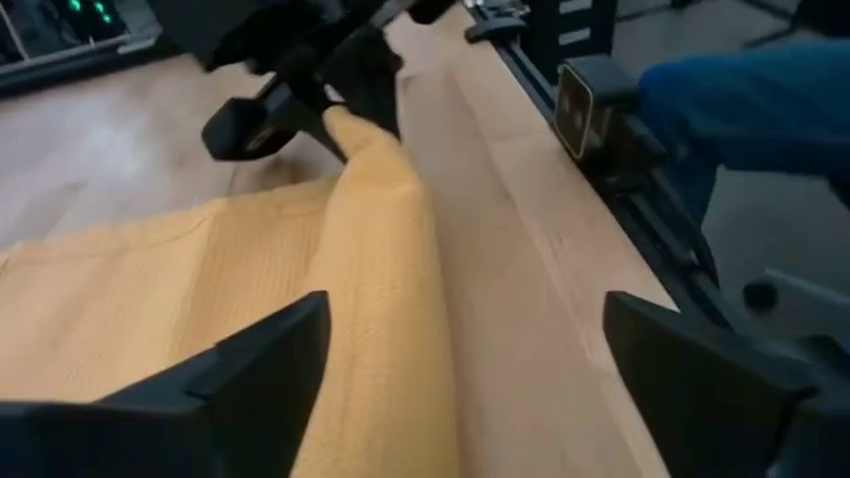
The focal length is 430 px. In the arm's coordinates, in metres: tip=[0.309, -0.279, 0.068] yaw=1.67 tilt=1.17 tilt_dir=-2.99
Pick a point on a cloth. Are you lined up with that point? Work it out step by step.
Cloth: pixel (125, 296)
Going straight down, the gripper lands at: (482, 454)
Error right in the picture ≈ -0.205 m
Error up in the picture ≈ 0.098 m
Picture right, in the arm's axes = (cos(yaw), sin(yaw)) = (cos(1.67), sin(1.67)) = (-0.099, 0.995)
Picture up, in the arm's axes = (-sin(yaw), cos(yaw)) = (-0.995, -0.099)
Move = error right × picture right + error up × picture up = -0.205 × (-0.099, 0.995) + 0.098 × (-0.995, -0.099) = (-0.077, -0.214) m
New position = tip + move = (0.309, -0.279) + (-0.077, -0.214) = (0.232, -0.493) m
Distance to move = √((-0.077)² + (-0.214)²) = 0.227 m
Lined up (within 0.02 m)? 0.227 ≥ 0.02, so no
